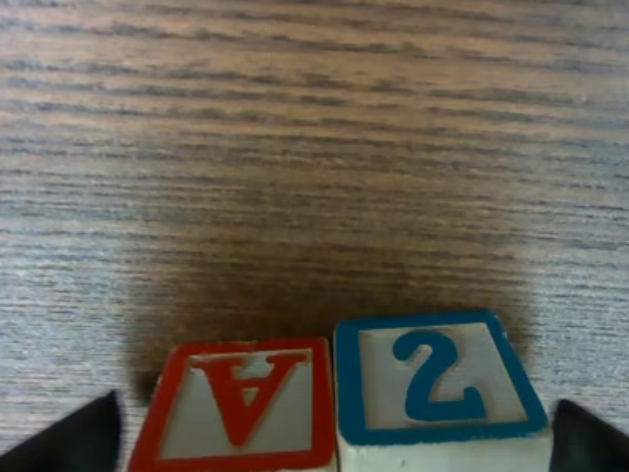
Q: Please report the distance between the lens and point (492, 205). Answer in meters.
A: 0.084m
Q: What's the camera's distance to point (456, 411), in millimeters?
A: 73mm
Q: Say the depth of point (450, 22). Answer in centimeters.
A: 7.1cm
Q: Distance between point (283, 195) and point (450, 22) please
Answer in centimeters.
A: 3.6cm
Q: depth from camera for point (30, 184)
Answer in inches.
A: 3.3in
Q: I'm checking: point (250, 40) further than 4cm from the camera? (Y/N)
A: Y
